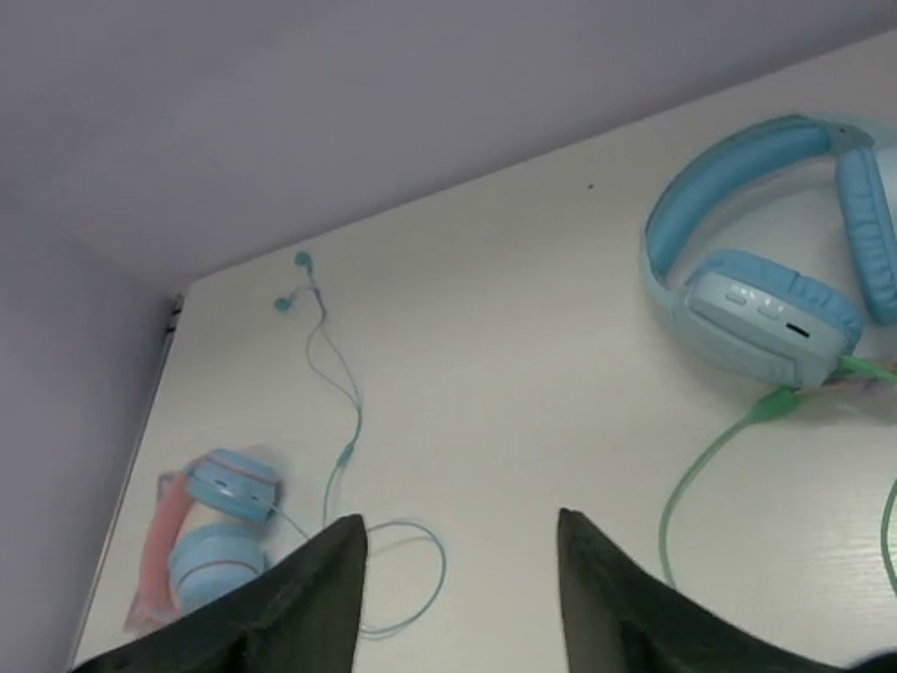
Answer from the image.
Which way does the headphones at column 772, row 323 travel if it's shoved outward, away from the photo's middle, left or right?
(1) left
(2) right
(2) right
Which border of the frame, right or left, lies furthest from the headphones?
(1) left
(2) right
(1) left
